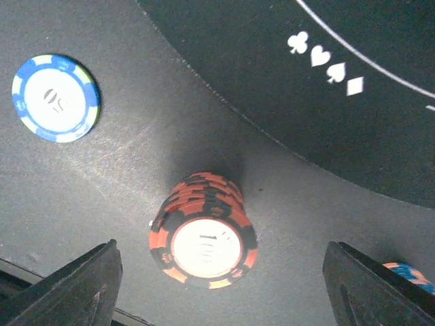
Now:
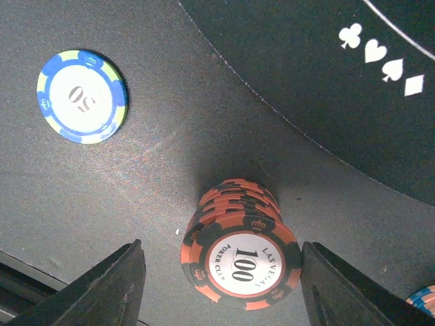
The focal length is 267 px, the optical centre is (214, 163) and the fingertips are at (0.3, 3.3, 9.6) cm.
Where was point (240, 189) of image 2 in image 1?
[204, 181]
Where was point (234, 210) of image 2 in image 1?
[195, 199]
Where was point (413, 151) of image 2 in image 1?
[358, 143]
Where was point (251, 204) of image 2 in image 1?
[212, 193]
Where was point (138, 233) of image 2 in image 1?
[114, 226]
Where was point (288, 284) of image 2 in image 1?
[246, 264]
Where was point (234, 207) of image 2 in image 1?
[195, 196]
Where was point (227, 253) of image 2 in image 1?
[190, 238]
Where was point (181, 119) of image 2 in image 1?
[150, 118]
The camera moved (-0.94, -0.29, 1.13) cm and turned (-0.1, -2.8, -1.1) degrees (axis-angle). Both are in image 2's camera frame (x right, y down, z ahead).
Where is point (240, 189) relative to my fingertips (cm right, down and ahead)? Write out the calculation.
In image 1: (204, 181)
Lens distortion: small
Without the rotation = (204, 181) rotated by (0.1, 2.8, 1.1) degrees = (217, 180)
Parallax in x = 217 − 240 = -23 px
Pixels from centre = 217 − 214 = 3 px
Depth = (focal length × move right − pixels from centre × move ahead) ÷ parallax = (267 × (-0.94) − 3 × 1.13) ÷ (-23) = (-250.98 − 3.39) ÷ (-23) = -254.37 ÷ (-23) = 11.1 cm
Right of the camera = (x − centre x) × depth ÷ focal length = (240 − 214) × 11.1 ÷ 267 = 1.1 cm
Down from the camera = (y − centre y) × depth ÷ focal length = (189 − 163) × 11.1 ÷ 267 = 1.1 cm
From the fingertips = (right, down, depth) − fingertips = (1.1, 1.1, 11.1) − (0.3, 3.3, 9.6) = (0.8, -2.2, 1.5) cm
Would the fingertips close on that exact spot? no
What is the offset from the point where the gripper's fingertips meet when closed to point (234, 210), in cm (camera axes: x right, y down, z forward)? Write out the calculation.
In image 1: (195, 199)
Lens distortion: small
Without the rotation = (195, 199) rotated by (0.1, 2.8, 1.1) degrees = (207, 198)
Parallax in x = 207 − 234 = -27 px
Pixels from centre = 207 − 214 = -7 px
Depth = (focal length × move right − pixels from centre × move ahead) ÷ parallax = (267 × (-0.94) − (-7) × 1.13) ÷ (-27) = (-250.98 − (-7.91)) ÷ (-27) = -243.07 ÷ (-27) = 9.0 cm
Right of the camera = (x − centre x) × depth ÷ focal length = (234 − 214) × 9.0 ÷ 267 = 0.7 cm
Down from the camera = (y − centre y) × depth ÷ focal length = (210 − 163) × 9.0 ÷ 267 = 1.6 cm
From the fingertips = (right, down, depth) − fingertips = (0.7, 1.6, 9.0) − (0.3, 3.3, 9.6) = (0.4, -1.7, -0.6) cm
Would the fingertips close on that exact spot? maybe
